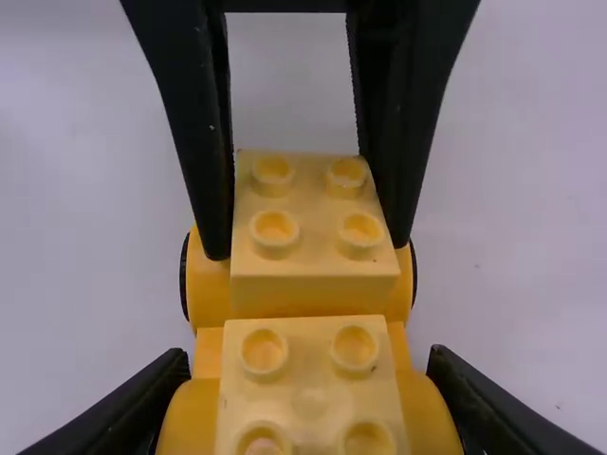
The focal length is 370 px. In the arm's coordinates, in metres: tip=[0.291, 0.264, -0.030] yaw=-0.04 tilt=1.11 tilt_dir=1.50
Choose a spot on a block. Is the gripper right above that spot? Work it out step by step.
Block: at (308, 386)
Where the gripper would land: (307, 368)
Offset right in the picture: about -0.001 m
Offset up in the picture: about -0.012 m
Picture right, in the arm's axes = (cos(yaw), sin(yaw)) = (cos(-0.04), sin(-0.04)) = (0.999, -0.040)
Picture up, in the arm's axes = (-sin(yaw), cos(yaw)) = (0.040, 0.999)
Move = offset right * picture right + offset up * picture up = -0.001 * (0.999, -0.040) + (-0.012) * (0.040, 0.999) = (-0.001, -0.012) m
Target = tip + move = (0.291, 0.264) + (-0.001, -0.012) = (0.290, 0.252) m
Length of the move = sqrt((-0.001)^2 + (-0.012)^2) = 0.012 m
Lined up (within 0.02 m)? 0.012 < 0.02, so yes
